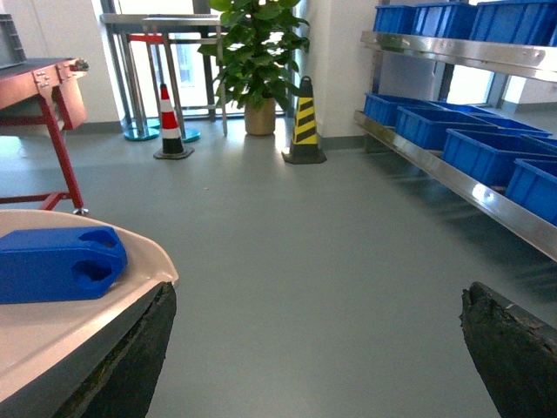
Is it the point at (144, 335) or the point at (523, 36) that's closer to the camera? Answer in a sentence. When the point at (144, 335) and the point at (523, 36) are compared by distance to the camera, the closer is the point at (144, 335).
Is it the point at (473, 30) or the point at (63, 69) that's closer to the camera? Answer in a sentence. When the point at (473, 30) and the point at (63, 69) are compared by distance to the camera, the closer is the point at (473, 30).
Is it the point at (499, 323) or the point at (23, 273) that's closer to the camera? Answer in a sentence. When the point at (499, 323) and the point at (23, 273) are compared by distance to the camera, the closer is the point at (499, 323).
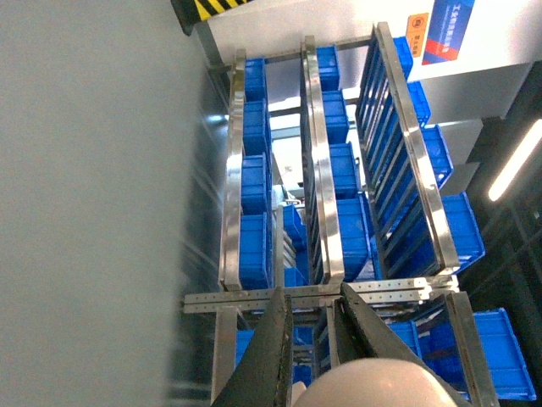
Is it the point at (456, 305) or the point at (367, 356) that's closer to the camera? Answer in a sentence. When the point at (456, 305) and the point at (367, 356) are compared by distance to the camera, the closer is the point at (367, 356).
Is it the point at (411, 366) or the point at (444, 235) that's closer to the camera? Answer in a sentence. When the point at (411, 366) and the point at (444, 235) are compared by distance to the camera, the closer is the point at (411, 366).
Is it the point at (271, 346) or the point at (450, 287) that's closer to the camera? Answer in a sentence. When the point at (271, 346) and the point at (450, 287) are compared by distance to the camera, the closer is the point at (271, 346).
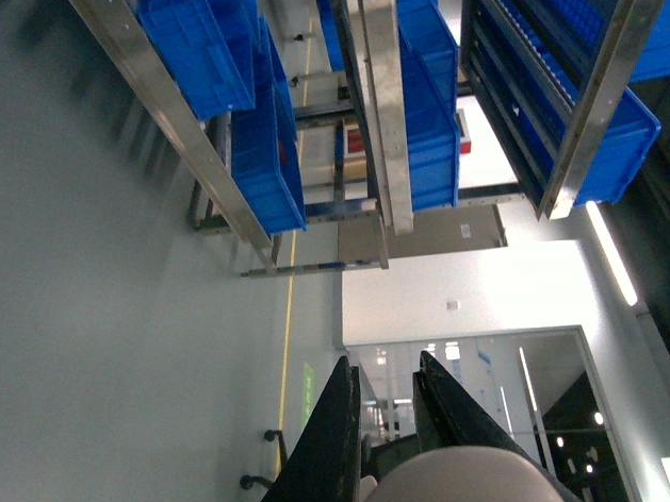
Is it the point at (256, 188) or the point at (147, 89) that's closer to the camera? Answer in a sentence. When the point at (256, 188) and the point at (147, 89) are compared by distance to the camera, the closer is the point at (147, 89).
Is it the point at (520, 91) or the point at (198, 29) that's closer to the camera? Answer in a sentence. When the point at (520, 91) and the point at (198, 29) are compared by distance to the camera, the closer is the point at (198, 29).
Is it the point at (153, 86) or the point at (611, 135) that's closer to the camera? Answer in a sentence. When the point at (153, 86) and the point at (611, 135) are compared by distance to the camera, the closer is the point at (153, 86).
